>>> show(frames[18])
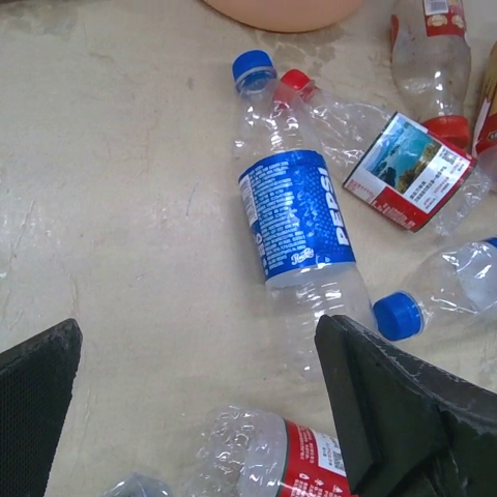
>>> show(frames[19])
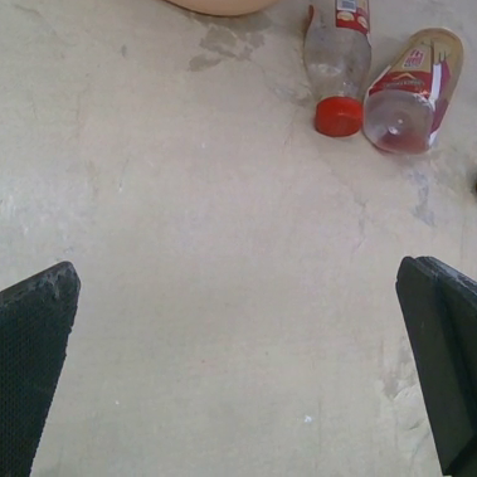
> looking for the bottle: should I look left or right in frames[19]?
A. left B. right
B
